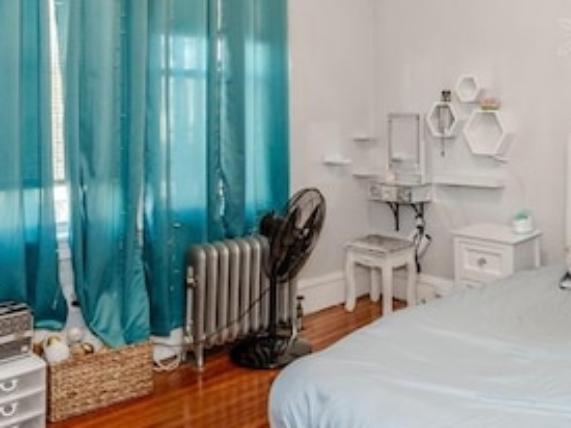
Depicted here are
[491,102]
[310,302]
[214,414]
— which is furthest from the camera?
[310,302]

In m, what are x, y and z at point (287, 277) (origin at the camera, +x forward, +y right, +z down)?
(3.64, 0.03, 0.34)

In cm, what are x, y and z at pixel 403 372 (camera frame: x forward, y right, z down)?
(188, 35, 45)

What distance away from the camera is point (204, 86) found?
3.54 meters

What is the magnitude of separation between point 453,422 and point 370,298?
9.93 ft

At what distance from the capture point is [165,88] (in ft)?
11.2

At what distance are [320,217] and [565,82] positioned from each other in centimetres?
157

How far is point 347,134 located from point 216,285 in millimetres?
1475

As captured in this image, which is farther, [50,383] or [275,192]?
[275,192]

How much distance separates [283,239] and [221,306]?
49 centimetres

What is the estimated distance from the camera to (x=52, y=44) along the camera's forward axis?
3.09 meters

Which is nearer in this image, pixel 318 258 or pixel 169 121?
pixel 169 121

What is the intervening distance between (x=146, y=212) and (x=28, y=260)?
22.3 inches

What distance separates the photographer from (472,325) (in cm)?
223

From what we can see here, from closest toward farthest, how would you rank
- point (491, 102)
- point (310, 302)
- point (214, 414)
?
point (214, 414)
point (491, 102)
point (310, 302)

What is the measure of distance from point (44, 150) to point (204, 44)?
3.24ft

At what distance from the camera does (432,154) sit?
163 inches

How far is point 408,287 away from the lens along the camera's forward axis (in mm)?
4311

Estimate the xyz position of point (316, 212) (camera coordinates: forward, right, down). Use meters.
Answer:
(3.46, 0.18, -0.01)

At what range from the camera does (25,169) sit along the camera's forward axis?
3078mm

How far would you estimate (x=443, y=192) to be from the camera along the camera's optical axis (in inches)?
162

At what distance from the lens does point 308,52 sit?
4.15 meters

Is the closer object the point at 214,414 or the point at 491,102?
the point at 214,414
